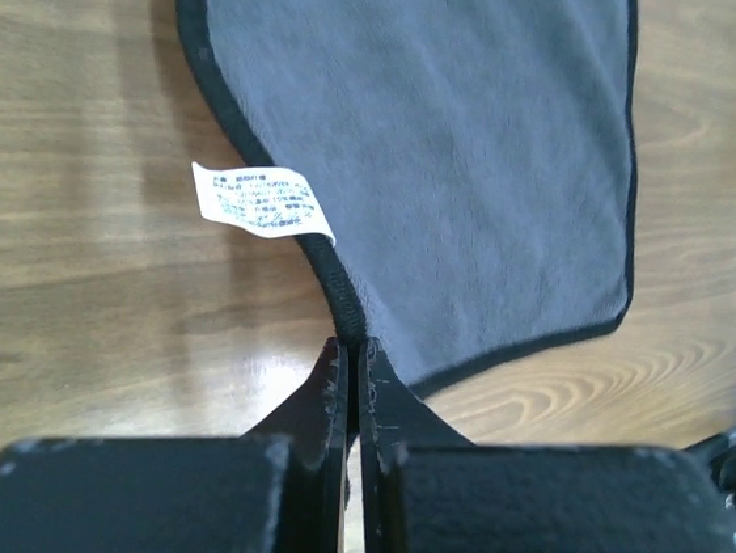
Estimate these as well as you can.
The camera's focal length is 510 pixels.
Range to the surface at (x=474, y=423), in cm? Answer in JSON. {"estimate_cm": 27.1}
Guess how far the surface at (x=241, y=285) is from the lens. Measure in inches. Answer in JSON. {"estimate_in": 7.9}
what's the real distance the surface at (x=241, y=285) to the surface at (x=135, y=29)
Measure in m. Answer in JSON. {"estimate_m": 0.097}
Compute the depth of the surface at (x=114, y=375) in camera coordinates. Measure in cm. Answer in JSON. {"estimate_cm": 17.7}
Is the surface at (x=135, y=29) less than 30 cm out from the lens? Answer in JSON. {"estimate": true}
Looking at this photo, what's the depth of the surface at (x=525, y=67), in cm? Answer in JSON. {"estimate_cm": 26.9}
